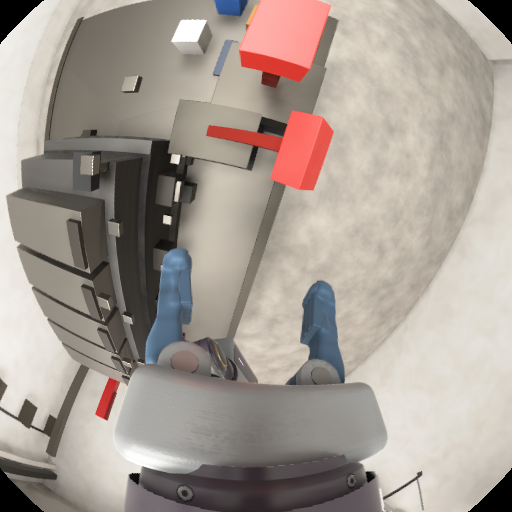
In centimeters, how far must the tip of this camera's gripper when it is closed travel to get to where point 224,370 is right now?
33.7

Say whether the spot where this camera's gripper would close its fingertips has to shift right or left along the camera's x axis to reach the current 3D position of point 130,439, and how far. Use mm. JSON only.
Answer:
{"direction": "left", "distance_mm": 22}

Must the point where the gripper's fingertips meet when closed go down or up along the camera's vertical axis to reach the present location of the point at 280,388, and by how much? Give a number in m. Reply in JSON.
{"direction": "down", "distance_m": 0.020}

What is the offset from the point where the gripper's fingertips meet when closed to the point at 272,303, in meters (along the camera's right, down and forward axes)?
(0.187, 0.515, 2.062)

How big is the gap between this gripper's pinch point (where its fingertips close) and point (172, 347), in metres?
0.070

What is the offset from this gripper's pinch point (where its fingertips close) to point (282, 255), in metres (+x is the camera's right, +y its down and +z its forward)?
(0.253, -0.019, 1.755)

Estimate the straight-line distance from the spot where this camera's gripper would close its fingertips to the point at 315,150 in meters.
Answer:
0.343

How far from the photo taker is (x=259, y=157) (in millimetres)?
727

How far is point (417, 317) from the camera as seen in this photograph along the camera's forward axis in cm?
223.6

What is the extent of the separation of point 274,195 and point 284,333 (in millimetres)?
2114

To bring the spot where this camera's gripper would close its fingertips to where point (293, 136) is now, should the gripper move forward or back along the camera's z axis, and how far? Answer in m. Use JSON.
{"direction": "forward", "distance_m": 0.226}

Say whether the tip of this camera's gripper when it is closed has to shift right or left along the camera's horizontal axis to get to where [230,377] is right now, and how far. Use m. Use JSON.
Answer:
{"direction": "left", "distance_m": 0.055}

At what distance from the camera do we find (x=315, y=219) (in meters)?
1.698

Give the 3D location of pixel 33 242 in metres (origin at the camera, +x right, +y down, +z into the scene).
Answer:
(-0.641, -0.039, 0.317)

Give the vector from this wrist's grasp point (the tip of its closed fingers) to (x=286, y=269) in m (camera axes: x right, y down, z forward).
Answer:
(0.304, 0.119, 1.835)

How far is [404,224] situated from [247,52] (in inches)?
87.02

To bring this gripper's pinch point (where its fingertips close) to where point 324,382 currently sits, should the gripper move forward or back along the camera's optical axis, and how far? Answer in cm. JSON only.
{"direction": "back", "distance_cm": 6.1}

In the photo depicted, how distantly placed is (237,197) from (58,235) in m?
0.665

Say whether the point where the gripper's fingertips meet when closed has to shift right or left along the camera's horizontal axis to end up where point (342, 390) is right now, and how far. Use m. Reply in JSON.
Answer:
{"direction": "right", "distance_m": 0.028}

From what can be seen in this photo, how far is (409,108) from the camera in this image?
43.53 inches
